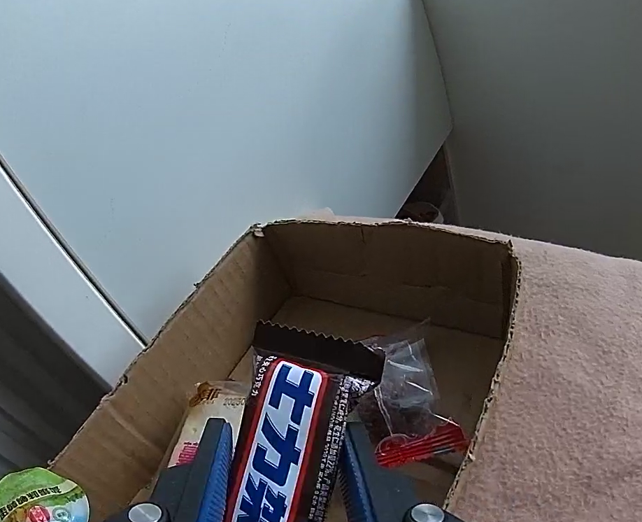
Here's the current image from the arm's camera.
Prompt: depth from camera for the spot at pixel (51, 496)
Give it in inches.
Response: 4.9

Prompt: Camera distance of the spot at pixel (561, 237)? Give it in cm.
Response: 71.6

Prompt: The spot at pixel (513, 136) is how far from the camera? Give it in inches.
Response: 25.8

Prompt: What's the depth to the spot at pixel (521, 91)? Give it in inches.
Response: 23.4

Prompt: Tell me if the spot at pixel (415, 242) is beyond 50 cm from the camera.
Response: no

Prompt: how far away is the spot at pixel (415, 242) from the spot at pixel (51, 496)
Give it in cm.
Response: 20.7

